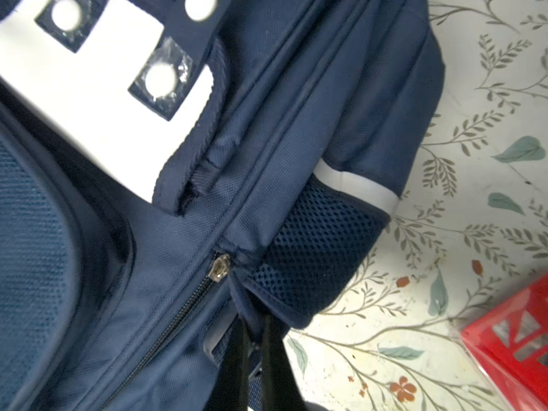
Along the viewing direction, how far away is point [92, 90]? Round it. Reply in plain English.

The depth of point [92, 90] is 0.10 meters.

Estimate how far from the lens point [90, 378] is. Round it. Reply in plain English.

The depth of point [90, 378] is 0.11 meters.

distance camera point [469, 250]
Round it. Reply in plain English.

Point [469, 250] appears at a camera distance of 0.18 meters.

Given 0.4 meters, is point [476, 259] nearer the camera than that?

Yes.

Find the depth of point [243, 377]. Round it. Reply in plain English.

Point [243, 377] sits 0.07 meters from the camera.

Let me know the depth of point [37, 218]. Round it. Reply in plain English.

From where the picture was taken, point [37, 218] is about 0.09 meters away.

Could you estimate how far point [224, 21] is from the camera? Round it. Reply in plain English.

Looking through the camera, point [224, 21] is about 0.09 meters away.

